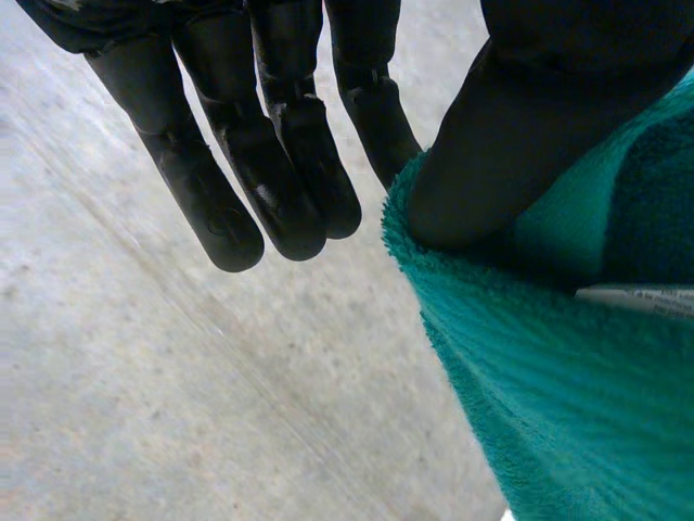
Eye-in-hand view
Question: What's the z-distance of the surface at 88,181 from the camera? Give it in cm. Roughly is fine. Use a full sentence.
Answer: In this image, the depth of the surface at 88,181 is roughly 72 cm.

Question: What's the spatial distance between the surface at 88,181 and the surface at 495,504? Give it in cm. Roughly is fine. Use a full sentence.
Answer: Between the surface at 88,181 and the surface at 495,504, the distance is 85 cm.

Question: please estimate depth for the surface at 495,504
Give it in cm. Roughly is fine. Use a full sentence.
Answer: By my estimate, the surface at 495,504 is 67 cm from the camera.

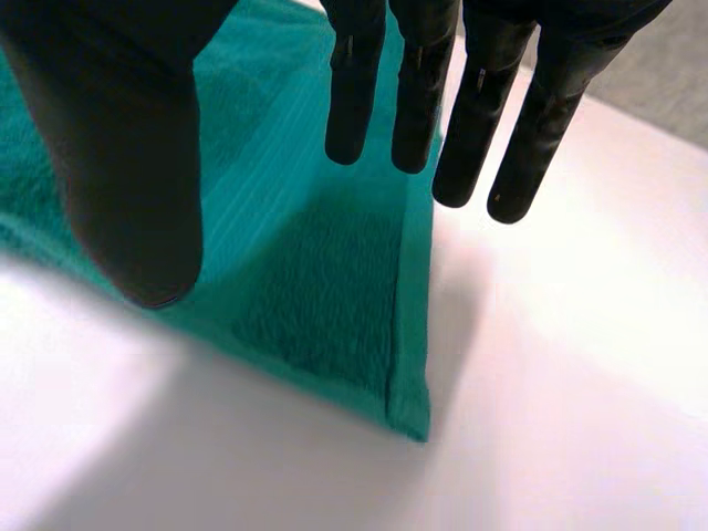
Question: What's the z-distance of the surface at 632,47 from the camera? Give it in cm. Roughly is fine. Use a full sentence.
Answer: In this image, the depth of the surface at 632,47 is roughly 55 cm.

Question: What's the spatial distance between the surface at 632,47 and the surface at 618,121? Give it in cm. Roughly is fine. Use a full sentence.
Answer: Between the surface at 632,47 and the surface at 618,121, the distance is 11 cm.

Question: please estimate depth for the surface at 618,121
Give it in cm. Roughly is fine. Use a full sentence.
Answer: By my estimate, the surface at 618,121 is 53 cm from the camera.

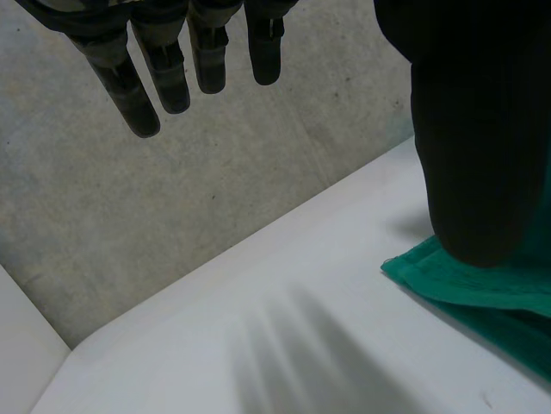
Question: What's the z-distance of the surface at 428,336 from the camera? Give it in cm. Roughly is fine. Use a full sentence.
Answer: In this image, the depth of the surface at 428,336 is roughly 21 cm.

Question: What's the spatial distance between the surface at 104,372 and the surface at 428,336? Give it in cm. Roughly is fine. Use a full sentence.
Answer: Between the surface at 104,372 and the surface at 428,336, the distance is 40 cm.

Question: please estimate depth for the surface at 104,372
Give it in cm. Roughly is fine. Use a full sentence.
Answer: By my estimate, the surface at 104,372 is 42 cm from the camera.

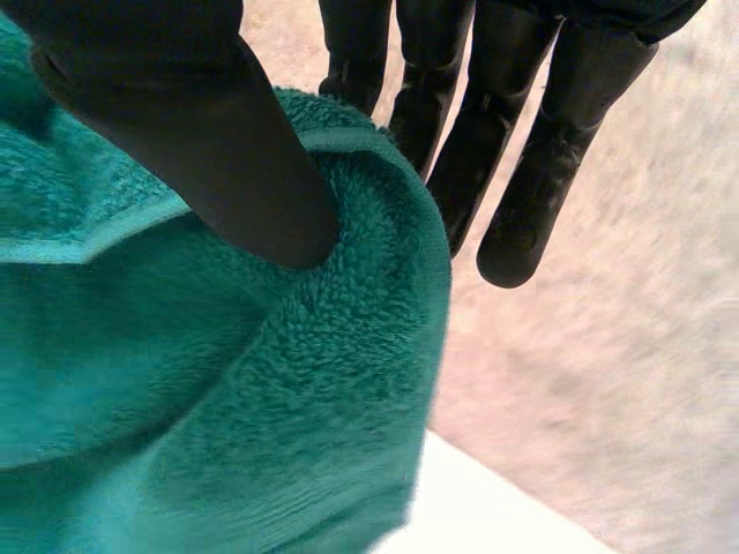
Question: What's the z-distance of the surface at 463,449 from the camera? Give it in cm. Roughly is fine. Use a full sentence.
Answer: In this image, the depth of the surface at 463,449 is roughly 63 cm.

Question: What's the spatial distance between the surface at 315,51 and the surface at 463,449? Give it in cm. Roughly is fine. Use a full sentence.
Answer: Between the surface at 315,51 and the surface at 463,449, the distance is 61 cm.

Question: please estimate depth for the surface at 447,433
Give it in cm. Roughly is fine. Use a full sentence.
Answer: By my estimate, the surface at 447,433 is 63 cm from the camera.

